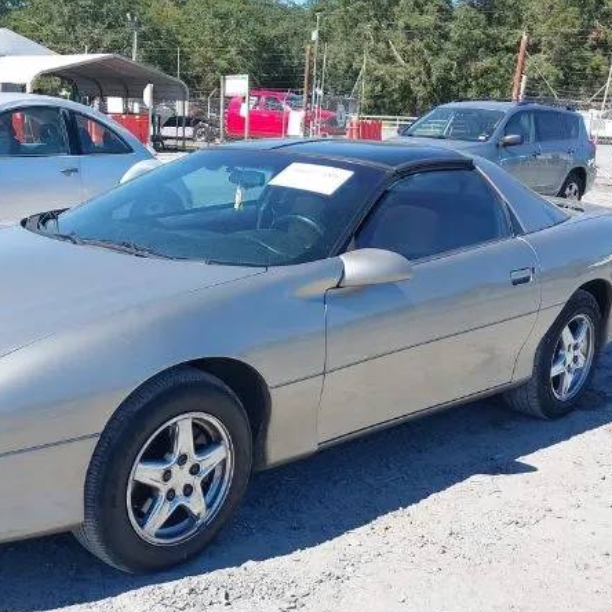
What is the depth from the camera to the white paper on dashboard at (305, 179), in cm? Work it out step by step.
Edge pixels: (267, 183), (353, 172)
Actual size across the line of sight ≈ 38.3 cm
Size in pixels = √((353 - 267)² + (183 - 172)²) = 87 px
Focal length ≈ 950 px
Distance from the camera = focal length × actual size / size in pixels = 950 × 38.3 / 87 = 418.2 cm
